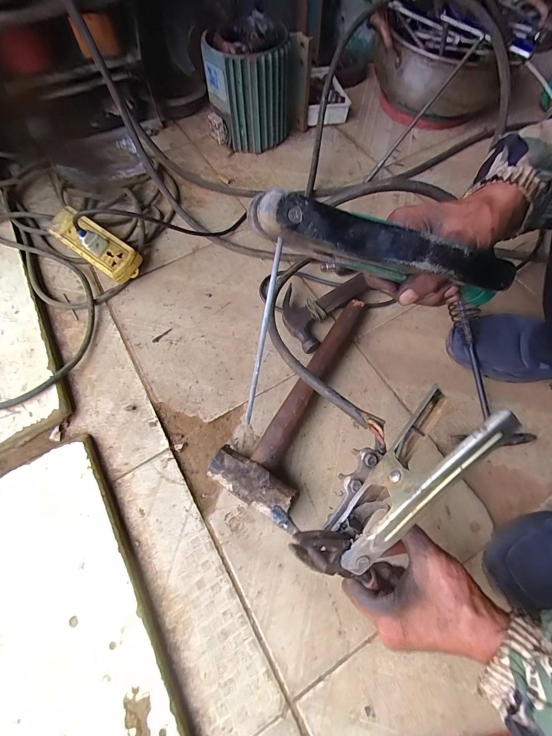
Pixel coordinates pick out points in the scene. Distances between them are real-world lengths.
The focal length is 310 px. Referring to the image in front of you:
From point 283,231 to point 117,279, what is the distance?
416mm

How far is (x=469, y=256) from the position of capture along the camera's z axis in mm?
229

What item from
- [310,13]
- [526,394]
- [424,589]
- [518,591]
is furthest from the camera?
[310,13]

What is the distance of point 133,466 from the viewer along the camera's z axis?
41.2cm

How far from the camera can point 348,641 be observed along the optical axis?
331 mm

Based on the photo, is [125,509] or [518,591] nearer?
[518,591]

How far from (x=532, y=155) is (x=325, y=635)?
0.490 metres

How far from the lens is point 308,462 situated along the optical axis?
406 mm

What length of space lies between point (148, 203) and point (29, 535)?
1.922ft

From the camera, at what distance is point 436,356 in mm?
469

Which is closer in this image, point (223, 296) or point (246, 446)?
point (246, 446)

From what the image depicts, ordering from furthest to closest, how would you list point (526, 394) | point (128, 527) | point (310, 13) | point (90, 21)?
point (310, 13) → point (90, 21) → point (526, 394) → point (128, 527)

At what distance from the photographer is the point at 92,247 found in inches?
19.65

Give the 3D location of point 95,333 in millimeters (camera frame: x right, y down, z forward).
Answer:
(-289, -55, 498)

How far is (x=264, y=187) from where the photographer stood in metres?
0.629

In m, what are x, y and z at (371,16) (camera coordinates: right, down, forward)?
(0.177, -0.655, 0.581)

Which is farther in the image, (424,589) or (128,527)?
(128,527)

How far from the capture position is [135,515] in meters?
0.389

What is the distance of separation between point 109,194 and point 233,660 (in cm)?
77.2

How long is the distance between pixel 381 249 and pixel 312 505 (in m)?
0.303

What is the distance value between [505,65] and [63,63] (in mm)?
821

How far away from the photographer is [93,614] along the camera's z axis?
34.0cm

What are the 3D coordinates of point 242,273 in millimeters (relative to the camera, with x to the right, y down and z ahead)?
(-58, -164, 538)
